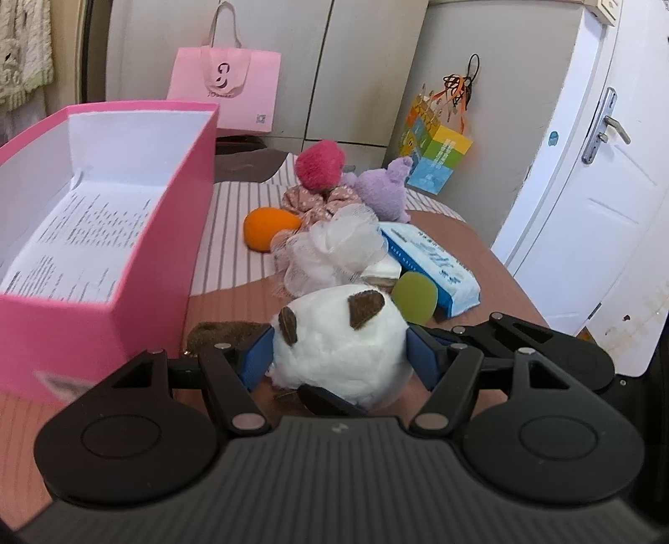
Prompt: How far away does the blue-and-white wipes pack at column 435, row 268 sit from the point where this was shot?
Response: 10.9 inches or so.

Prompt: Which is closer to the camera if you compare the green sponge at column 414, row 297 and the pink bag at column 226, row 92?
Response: The green sponge is closer.

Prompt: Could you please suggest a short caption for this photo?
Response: Gripper holding a plush toy at a cluttered table

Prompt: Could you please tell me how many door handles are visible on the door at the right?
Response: One door handle

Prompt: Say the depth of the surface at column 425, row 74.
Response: 37.1 inches from the camera.

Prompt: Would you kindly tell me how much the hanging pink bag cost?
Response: I'm sorry, but I can't tell the bag's price from this photo.

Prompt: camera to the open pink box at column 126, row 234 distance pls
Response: Maybe 10.0 inches.

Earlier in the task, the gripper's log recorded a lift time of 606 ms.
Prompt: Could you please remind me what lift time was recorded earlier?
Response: 606 ms

